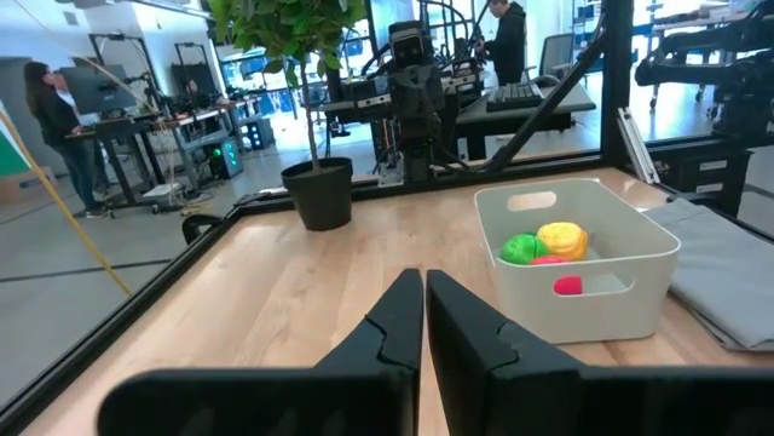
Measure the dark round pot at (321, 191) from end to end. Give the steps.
True size ≈ 9.5 cm
Edges: (293, 200), (351, 189)
Size in the image = √((351 - 293)² + (200 - 189)²) = 59 px
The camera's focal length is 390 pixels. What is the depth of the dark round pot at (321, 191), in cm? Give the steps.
Depth = focal length · true size / size in the image = 390 · 9.5 / 59 = 62.8 cm
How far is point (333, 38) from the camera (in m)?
0.555
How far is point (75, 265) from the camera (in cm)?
300.1
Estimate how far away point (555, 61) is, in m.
4.006
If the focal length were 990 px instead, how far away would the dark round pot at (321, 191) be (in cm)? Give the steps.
Depth = focal length · true size / size in the image = 990 · 9.5 / 59 = 159.4 cm
